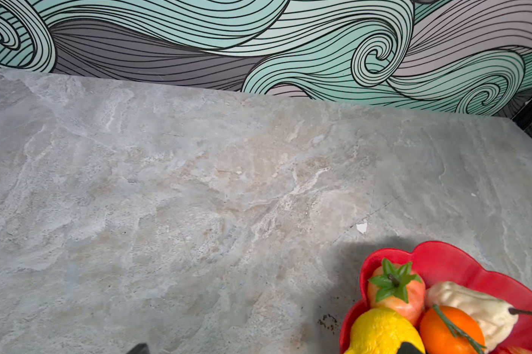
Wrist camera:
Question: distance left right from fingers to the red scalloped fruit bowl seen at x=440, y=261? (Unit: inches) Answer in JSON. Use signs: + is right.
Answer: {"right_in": 7.7}

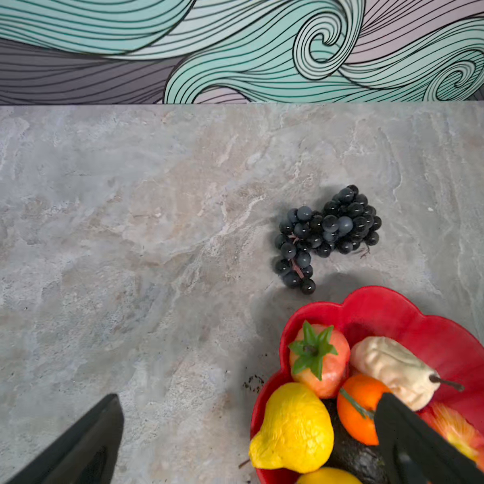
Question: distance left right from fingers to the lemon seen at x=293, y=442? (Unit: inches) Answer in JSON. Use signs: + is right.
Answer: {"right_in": 1.2}

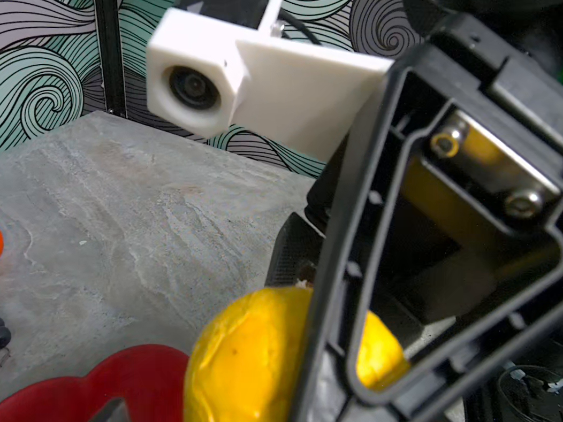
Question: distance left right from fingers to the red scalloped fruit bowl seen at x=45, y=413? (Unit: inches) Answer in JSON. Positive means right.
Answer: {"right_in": -6.3}

